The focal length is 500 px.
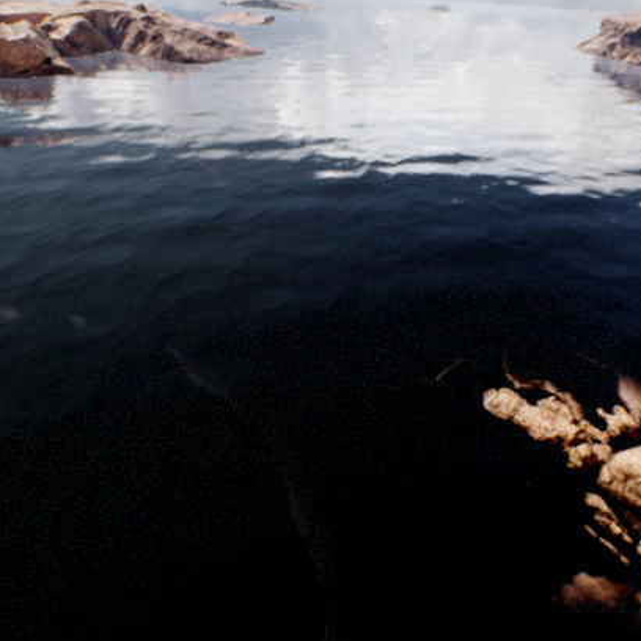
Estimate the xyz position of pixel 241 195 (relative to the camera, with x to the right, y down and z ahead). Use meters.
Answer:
(-8.97, -14.46, 57.79)

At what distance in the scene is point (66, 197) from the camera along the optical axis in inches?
2245

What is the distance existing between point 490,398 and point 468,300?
36.8 ft

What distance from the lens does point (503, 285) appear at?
42.4m

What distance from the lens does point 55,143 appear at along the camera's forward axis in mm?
71666

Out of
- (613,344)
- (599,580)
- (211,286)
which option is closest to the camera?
(599,580)

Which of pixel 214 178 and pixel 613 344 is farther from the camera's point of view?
pixel 214 178

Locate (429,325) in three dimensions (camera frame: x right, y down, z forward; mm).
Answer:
(8405, 348, 38013)

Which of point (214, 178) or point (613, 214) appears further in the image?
point (214, 178)

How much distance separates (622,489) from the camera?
25.5m

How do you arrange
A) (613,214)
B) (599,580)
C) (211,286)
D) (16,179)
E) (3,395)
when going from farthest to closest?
(16,179)
(613,214)
(211,286)
(3,395)
(599,580)

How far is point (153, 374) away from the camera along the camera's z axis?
3437cm

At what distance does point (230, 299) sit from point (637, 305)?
111 ft

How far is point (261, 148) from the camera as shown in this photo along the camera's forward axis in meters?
71.6

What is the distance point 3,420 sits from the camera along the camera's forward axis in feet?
104

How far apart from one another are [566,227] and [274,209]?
105 ft

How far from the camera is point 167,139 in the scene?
74321 mm

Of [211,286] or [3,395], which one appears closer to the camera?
[3,395]

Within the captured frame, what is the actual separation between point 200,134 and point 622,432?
69202 mm

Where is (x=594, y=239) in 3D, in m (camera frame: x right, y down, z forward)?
(28.65, -8.45, 49.27)

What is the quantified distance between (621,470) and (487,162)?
52.9 m

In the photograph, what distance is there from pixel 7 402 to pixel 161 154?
45244 mm

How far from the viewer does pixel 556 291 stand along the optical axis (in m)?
41.6
